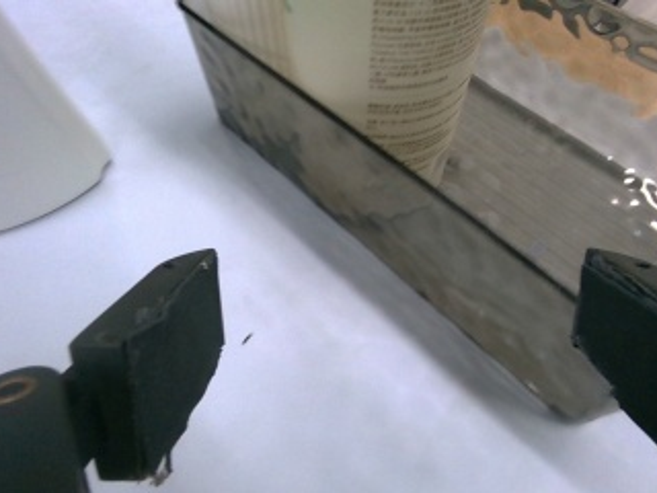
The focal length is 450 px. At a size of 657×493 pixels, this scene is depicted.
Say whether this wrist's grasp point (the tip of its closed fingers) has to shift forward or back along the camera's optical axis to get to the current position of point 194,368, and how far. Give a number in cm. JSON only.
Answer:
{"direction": "back", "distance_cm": 2.9}

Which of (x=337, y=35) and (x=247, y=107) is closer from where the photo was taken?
(x=337, y=35)

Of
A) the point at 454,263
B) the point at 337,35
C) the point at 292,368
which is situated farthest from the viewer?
the point at 292,368

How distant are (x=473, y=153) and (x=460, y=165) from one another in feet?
0.043

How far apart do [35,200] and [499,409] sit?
0.248 m

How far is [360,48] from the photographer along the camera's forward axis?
148mm

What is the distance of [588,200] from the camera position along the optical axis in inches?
9.47

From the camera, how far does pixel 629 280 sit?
7.7 centimetres

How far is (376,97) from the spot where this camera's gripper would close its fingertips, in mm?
82

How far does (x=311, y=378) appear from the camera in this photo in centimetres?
19.7

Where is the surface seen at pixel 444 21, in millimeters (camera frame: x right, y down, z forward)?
(37, -72, 140)

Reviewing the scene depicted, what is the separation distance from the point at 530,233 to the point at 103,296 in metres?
0.219

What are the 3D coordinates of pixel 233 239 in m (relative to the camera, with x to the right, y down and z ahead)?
(-0.049, -0.004, 0.236)

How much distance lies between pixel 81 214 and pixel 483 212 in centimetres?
21.8

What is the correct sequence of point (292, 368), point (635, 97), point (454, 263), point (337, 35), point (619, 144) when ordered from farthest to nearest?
point (619, 144) > point (635, 97) > point (292, 368) > point (454, 263) > point (337, 35)

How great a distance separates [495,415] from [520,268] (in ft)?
0.265

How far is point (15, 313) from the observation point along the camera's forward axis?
0.723ft

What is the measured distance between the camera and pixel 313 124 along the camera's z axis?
0.187 metres

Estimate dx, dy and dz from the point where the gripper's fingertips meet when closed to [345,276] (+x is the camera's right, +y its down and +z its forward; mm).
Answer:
(-7, 6, 110)

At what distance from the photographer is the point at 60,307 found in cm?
22.0

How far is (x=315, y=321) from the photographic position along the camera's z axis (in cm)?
21.0

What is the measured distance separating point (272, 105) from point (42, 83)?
10.4 cm

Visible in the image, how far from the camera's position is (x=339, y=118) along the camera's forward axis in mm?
172

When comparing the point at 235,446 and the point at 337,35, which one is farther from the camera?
the point at 235,446

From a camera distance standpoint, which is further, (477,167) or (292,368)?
(477,167)

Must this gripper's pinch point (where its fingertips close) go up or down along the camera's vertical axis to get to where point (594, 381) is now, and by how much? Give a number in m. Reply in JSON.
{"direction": "down", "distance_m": 0.038}

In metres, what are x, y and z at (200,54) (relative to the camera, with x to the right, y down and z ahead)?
(-0.066, -0.100, 0.235)
